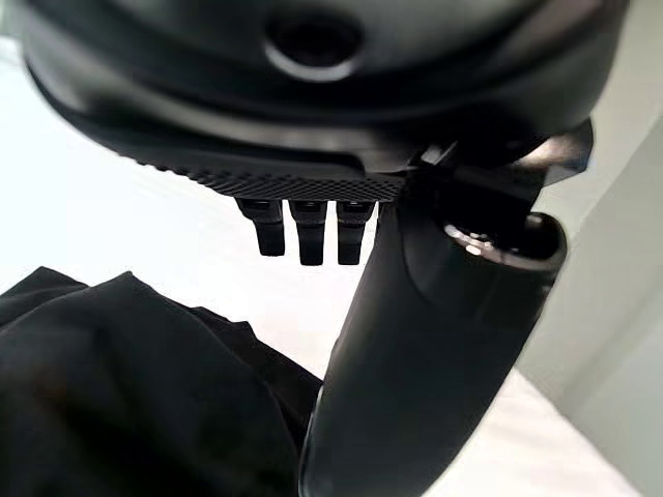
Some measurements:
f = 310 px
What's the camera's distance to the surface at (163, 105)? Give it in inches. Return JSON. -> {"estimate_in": 2.1}
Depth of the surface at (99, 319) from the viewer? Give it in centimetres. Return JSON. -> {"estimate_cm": 19.6}
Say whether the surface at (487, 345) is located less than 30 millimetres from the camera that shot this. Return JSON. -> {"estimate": false}
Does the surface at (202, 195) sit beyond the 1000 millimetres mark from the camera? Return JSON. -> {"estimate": false}
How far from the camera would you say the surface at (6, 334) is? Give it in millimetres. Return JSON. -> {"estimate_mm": 176}
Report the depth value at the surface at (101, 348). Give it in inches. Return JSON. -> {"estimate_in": 7.3}
